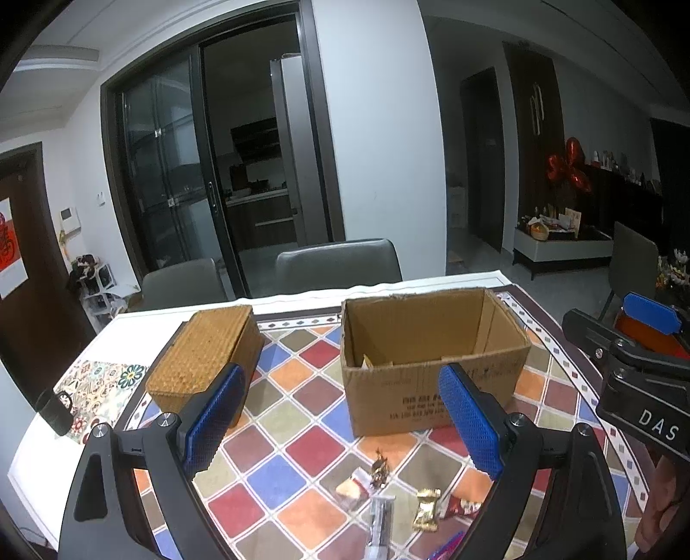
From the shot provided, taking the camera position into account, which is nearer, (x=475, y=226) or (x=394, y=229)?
(x=394, y=229)

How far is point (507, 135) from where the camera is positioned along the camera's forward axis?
188.1 cm

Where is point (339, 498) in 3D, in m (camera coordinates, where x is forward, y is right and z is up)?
(0.258, -0.003, -0.256)

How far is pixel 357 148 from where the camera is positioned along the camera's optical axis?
1218 mm

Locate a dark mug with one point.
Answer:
(54, 407)

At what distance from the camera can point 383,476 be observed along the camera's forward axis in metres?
0.28

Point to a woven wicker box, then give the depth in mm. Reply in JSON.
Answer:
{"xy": [207, 349], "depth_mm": 424}

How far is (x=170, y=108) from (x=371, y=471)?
1.96 meters

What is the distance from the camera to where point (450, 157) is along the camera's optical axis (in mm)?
3038

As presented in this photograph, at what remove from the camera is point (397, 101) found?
1083 mm

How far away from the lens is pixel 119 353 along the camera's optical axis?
1.904 ft

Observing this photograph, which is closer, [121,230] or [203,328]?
[203,328]

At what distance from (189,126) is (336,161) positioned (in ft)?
3.18

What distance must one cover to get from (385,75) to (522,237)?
1867 mm

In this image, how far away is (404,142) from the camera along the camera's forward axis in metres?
1.20

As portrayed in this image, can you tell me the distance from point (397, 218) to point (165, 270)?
1.17 metres

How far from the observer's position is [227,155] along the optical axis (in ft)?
10.23

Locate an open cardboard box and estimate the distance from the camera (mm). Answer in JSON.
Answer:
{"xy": [431, 379], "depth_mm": 272}

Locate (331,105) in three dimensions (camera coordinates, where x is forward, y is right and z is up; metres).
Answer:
(1.101, -0.051, 0.950)

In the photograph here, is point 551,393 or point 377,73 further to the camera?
point 377,73
